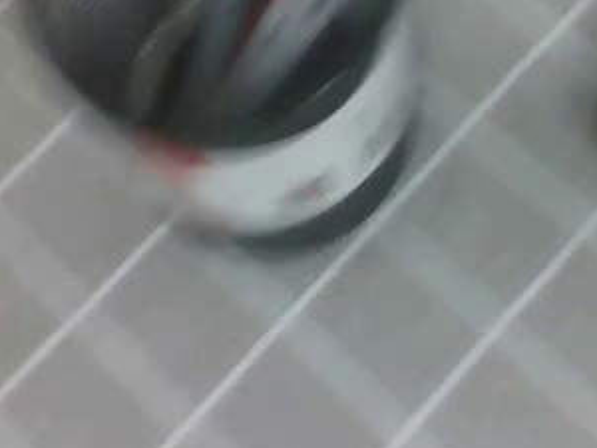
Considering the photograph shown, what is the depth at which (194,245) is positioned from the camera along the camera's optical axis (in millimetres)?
364

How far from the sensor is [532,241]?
0.348 metres

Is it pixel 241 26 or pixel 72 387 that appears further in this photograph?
pixel 72 387

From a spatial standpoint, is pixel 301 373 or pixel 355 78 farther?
pixel 301 373

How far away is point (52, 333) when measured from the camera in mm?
363

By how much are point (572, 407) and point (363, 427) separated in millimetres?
58

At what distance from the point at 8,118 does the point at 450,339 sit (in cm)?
15.7

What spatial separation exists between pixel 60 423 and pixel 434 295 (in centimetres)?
11.4

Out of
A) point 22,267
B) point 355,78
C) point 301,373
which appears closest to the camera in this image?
point 355,78

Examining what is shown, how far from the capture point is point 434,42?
0.371 meters

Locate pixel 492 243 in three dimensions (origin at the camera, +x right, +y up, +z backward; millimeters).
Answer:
(57, -6, -349)

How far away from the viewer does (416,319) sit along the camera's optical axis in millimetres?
346

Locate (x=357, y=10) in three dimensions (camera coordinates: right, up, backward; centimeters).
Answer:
(1.4, 5.1, -28.3)

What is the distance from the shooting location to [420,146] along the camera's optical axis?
0.362 m

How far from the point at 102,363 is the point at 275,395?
0.052m

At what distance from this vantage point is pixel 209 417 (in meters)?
0.347

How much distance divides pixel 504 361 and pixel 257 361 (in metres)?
0.071

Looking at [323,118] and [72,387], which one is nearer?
[323,118]

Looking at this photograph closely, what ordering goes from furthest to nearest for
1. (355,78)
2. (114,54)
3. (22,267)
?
(22,267), (114,54), (355,78)

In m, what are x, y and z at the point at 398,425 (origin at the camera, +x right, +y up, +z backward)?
(0.028, -0.056, -0.338)

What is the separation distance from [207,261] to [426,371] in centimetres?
7.3

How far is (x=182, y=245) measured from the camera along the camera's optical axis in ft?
1.195

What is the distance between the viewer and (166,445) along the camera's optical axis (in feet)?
1.139
